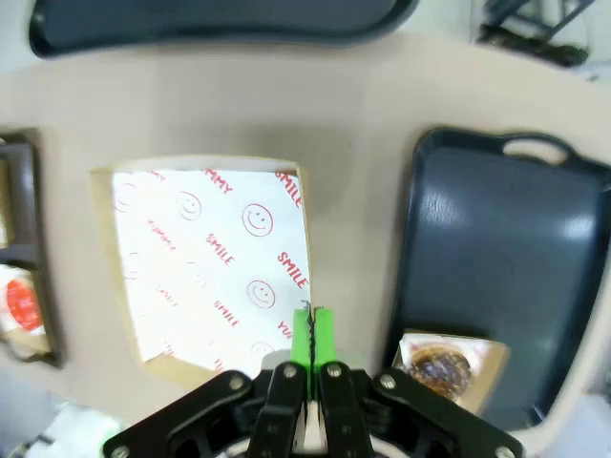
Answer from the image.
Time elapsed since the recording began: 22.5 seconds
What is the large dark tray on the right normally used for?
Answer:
It is normally used for carrying or serving food and other items.
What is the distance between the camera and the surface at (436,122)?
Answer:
326 millimeters
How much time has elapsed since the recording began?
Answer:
22.5 seconds
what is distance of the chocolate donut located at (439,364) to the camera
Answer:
356 millimeters
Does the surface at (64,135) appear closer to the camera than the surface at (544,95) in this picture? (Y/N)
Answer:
N
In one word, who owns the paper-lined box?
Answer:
Unknown
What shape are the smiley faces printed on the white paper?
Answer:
The smiley faces are round.
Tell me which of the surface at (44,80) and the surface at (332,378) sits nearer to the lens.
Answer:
The surface at (332,378)
